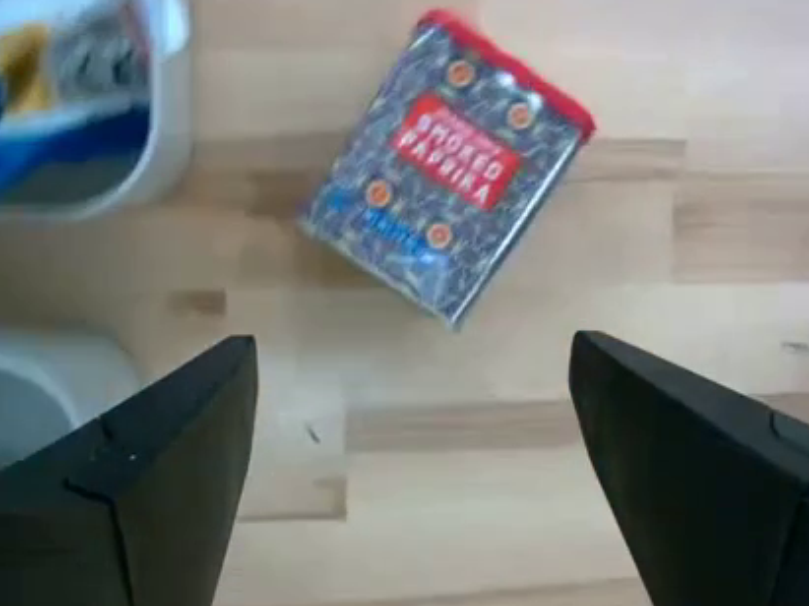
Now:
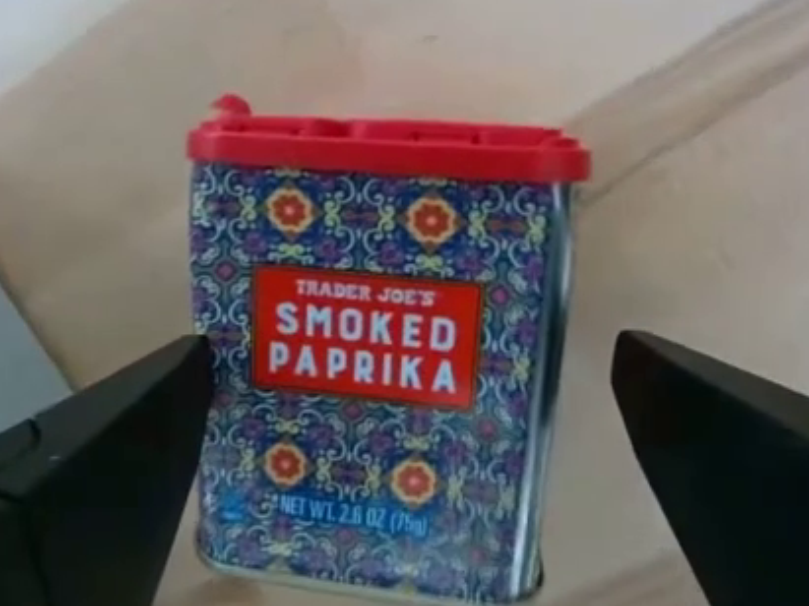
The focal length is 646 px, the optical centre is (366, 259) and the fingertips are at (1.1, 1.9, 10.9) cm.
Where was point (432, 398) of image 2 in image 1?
[471, 199]
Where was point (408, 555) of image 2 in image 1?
[415, 271]
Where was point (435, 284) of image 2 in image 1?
[503, 146]
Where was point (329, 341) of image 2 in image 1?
[438, 145]
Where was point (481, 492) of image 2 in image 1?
[469, 257]
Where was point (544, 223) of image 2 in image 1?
[565, 145]
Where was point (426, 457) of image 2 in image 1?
[452, 226]
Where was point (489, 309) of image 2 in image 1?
[521, 170]
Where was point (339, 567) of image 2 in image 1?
[376, 260]
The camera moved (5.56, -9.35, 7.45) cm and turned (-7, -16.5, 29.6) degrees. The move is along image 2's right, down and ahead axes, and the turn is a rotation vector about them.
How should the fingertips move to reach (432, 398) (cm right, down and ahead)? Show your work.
In image 1: (471, 199)
Lens distortion: small
Corrected for the turn = (471, 199) rotated by (7, 16.5, -29.6) degrees = (602, 12)
Shift in y = 12 - 398 = -386 px
Pixels from centre = 12 - 259 = -247 px
Depth = (focal length * move down - pixels from centre * move ahead) / shift = (646 * (-9.35) - (-247) * 7.45) / (-386) = (-6040.1 - (-1840.15)) / (-386) = -4199.95 / (-386) = 10.9 cm
Right of the camera = (x - centre x) * depth / focal length = (432 - 366) * 10.9 / 646 = 1.1 cm
Down from the camera = (y - centre y) * depth / focal length = (398 - 259) * 10.9 / 646 = 2.3 cm
From the fingertips = (right, down, depth) - fingertips = (1.1, 2.3, 10.9) - (1.1, 1.9, 10.9) = (0.0, 0.4, 0.0) cm
Between the fingers? yes
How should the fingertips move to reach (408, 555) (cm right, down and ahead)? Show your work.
In image 1: (415, 271)
Lens distortion: small
Corrected for the turn = (415, 271) rotated by (7, 16.5, -29.6) degrees = (583, 116)
Shift in y = 116 - 555 = -439 px
Pixels from centre = 116 - 259 = -143 px
Depth = (focal length * move down - pixels from centre * move ahead) / shift = (646 * (-9.35) - (-143) * 7.45) / (-439) = (-6040.1 - (-1065.35)) / (-439) = -4974.75 / (-439) = 11.3 cm
Right of the camera = (x - centre x) * depth / focal length = (408 - 366) * 11.3 / 646 = 0.7 cm
Down from the camera = (y - centre y) * depth / focal length = (555 - 259) * 11.3 / 646 = 5.2 cm
From the fingertips = (right, down, depth) - fingertips = (0.7, 5.2, 11.3) - (1.1, 1.9, 10.9) = (-0.4, 3.3, 0.4) cm
Between the fingers? no
